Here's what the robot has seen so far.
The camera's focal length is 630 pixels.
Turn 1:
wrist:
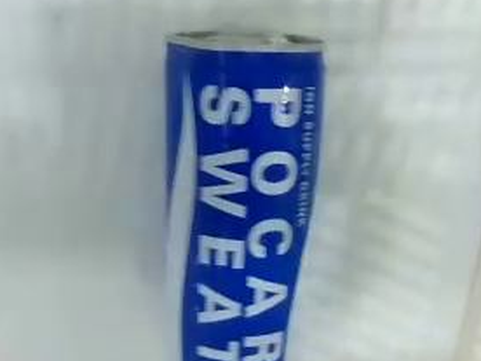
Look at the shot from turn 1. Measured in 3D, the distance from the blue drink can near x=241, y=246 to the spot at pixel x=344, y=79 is 77 mm.
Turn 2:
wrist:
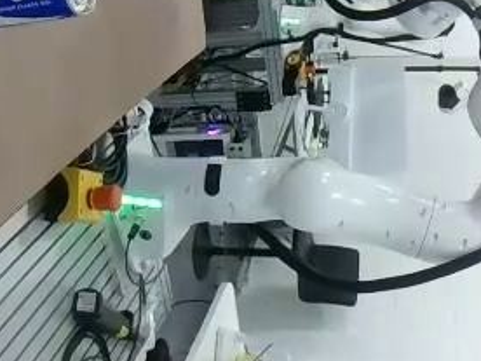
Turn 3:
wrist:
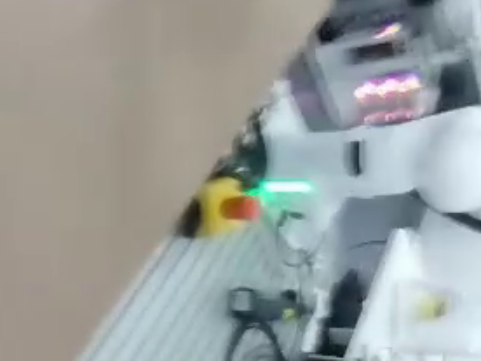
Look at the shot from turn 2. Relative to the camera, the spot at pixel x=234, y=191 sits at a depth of 1043 mm.
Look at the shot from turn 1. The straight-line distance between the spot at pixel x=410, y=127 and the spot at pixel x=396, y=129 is 6 mm.
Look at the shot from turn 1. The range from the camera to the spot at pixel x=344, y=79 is 234 mm.
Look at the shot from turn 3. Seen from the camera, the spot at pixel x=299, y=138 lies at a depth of 1065 mm.
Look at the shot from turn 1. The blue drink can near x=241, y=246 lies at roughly 203 mm from the camera.
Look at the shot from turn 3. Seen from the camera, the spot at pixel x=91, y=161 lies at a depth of 584 mm.
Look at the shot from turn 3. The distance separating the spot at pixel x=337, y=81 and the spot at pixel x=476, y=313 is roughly 2128 mm.
